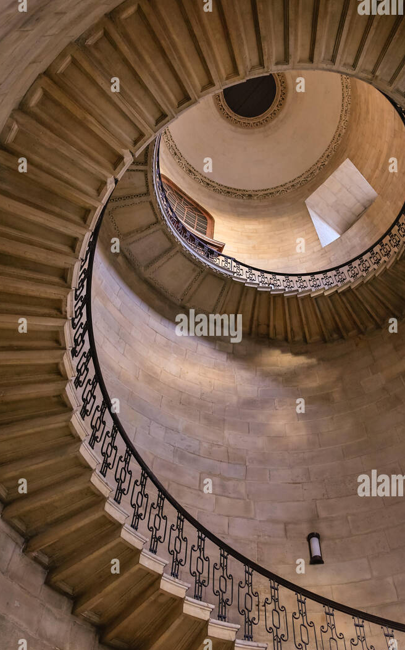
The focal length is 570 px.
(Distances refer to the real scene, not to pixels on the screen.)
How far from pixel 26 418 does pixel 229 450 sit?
13.9 feet

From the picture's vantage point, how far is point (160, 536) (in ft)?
22.1

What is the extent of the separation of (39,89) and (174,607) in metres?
4.97

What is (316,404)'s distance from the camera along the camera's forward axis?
982 centimetres

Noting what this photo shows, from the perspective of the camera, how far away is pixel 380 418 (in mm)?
9042

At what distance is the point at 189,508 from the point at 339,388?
3.65 meters

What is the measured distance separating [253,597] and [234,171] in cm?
1290

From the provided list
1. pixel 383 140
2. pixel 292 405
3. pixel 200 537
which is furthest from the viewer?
pixel 383 140

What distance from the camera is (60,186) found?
5.55 metres

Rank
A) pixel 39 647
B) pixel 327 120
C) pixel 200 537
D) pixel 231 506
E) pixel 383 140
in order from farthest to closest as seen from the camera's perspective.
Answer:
pixel 327 120 → pixel 383 140 → pixel 231 506 → pixel 200 537 → pixel 39 647

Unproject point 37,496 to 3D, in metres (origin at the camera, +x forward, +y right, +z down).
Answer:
(5.30, -1.56, 1.63)

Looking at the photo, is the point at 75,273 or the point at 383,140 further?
the point at 383,140

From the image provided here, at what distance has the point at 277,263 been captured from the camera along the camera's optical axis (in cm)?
1359

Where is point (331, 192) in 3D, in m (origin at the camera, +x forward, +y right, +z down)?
(14.58, 3.28, -3.35)

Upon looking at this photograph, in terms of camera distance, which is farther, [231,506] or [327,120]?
[327,120]

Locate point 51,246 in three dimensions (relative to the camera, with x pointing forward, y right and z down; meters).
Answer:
(5.52, -1.45, -0.75)

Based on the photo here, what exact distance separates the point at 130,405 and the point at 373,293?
4.79 metres

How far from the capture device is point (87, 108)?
5697mm

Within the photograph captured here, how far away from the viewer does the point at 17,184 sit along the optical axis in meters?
5.39

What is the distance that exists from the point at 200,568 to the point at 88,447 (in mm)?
2585

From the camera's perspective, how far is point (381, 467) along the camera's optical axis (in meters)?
8.38

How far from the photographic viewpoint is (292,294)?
417 inches

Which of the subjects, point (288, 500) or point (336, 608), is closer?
point (336, 608)
